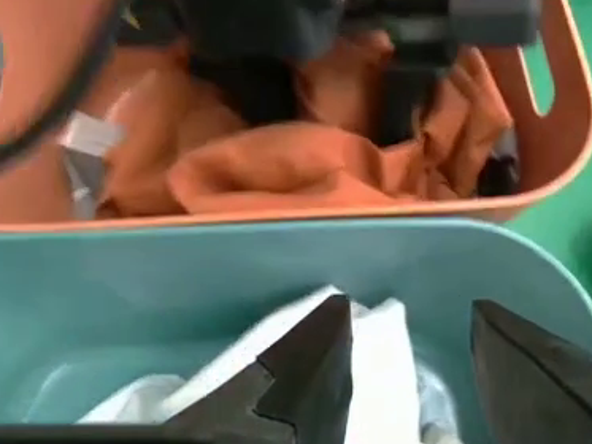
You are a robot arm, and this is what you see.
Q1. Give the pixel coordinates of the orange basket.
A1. x=557, y=116

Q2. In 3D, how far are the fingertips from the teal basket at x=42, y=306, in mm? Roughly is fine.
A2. 194 millimetres

